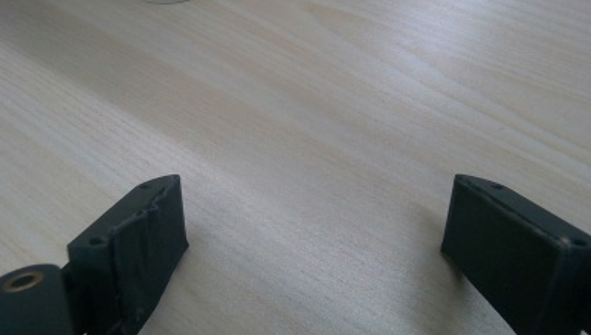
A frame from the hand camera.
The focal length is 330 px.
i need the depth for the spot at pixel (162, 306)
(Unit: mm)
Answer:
About 94 millimetres
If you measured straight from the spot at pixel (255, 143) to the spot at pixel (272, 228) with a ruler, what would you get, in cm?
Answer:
About 3.3 centimetres
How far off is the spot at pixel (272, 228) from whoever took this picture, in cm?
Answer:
About 10.6 centimetres
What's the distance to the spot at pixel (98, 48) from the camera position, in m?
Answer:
About 0.142 metres
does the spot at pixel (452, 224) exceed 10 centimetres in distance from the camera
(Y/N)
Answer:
N
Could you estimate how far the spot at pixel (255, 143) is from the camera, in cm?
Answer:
About 12.1 centimetres
